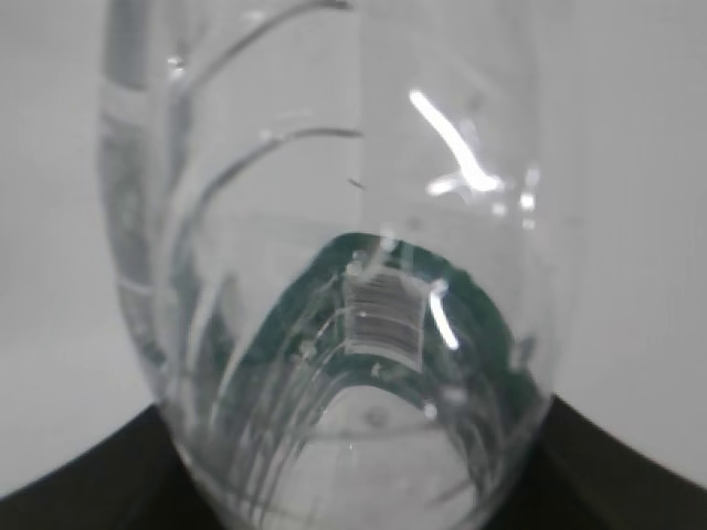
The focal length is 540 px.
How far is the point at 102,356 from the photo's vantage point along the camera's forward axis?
0.321 meters

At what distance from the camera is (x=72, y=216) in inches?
10.72

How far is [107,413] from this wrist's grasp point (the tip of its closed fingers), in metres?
0.277

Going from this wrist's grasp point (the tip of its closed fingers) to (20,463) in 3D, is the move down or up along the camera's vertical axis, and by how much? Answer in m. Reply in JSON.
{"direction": "down", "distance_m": 0.085}

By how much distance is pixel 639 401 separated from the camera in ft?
1.272

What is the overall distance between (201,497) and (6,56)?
0.208m

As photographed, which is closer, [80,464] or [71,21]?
[80,464]

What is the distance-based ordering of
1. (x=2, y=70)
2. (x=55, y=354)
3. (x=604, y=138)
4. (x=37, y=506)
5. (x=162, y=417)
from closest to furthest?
1. (x=37, y=506)
2. (x=162, y=417)
3. (x=2, y=70)
4. (x=55, y=354)
5. (x=604, y=138)

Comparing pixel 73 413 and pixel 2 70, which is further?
pixel 73 413

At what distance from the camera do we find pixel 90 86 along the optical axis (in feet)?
0.857

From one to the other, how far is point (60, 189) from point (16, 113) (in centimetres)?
4.3

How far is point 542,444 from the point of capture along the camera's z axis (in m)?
0.078

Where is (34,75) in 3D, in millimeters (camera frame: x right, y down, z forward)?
(-136, -72, 232)

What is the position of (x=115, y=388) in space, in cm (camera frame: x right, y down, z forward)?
(-15.0, 8.9, 34.0)

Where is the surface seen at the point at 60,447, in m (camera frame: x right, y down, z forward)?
(-0.164, 0.113, 0.303)

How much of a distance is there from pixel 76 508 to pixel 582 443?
0.066m

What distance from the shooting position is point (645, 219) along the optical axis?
38.7 centimetres

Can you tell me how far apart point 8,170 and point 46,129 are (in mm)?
26

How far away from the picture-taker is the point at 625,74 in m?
0.391

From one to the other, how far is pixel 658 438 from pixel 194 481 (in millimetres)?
404

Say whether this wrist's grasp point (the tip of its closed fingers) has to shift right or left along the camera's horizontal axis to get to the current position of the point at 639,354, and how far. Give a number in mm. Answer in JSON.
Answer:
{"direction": "right", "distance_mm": 201}

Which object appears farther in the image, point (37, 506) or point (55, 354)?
point (55, 354)

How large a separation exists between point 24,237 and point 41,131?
4.9cm

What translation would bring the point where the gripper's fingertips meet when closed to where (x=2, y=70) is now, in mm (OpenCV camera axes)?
(-140, -95, 96)

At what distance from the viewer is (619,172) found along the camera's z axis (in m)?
0.387

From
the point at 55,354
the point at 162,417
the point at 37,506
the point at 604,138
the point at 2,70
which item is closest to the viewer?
the point at 37,506

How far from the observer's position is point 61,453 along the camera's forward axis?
0.305 m
